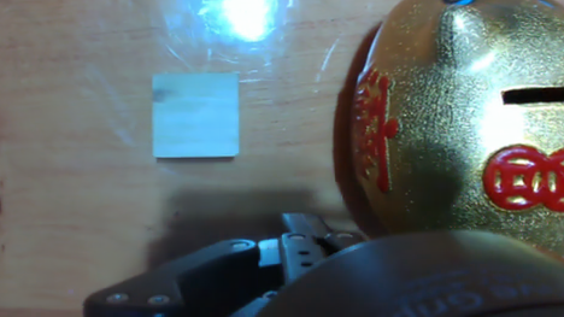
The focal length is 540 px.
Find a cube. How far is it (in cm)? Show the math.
Location: (194, 115)
Opposite edges: (152, 115), (239, 115)
Span in the image = 239 - 152 = 87 px
Real span ≈ 5.0 cm
Distance from the camera = focal length × real span / span in the image = 540 × 5.0 / 87 = 31.0 cm
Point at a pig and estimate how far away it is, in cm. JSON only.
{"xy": [471, 106], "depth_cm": 24.5}
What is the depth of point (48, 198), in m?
0.362
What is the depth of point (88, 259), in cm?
36.3
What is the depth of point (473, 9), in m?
0.259
